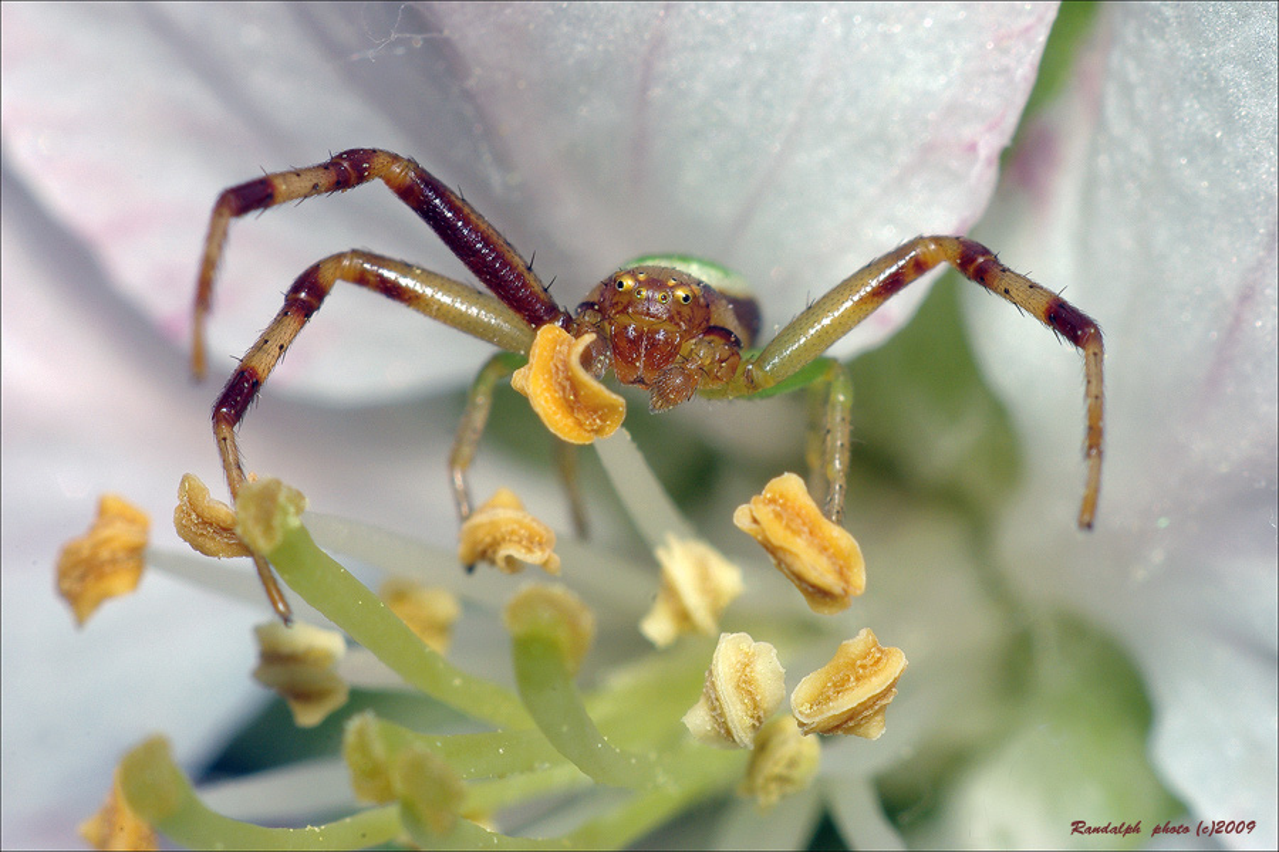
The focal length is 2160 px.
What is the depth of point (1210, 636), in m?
0.03
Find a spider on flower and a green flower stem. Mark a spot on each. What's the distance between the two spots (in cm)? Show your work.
Spider on flower: pixel (618, 313), depth ≈ 2.5 cm
Green flower stem: pixel (385, 631), depth ≈ 2.3 cm
Offset in the image plane ≈ 0.4 cm
Depth offset = 2.5 - 2.3 = 0.2 cm
Total distance = sqrt(offset in the image plane^2 + depth offset^2) = sqrt(0.4^2 + 0.2^2) = 0.4 cm
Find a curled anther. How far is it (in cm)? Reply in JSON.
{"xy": [805, 544], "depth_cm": 2.3}
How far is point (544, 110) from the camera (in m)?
0.03
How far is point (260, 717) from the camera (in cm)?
2.9
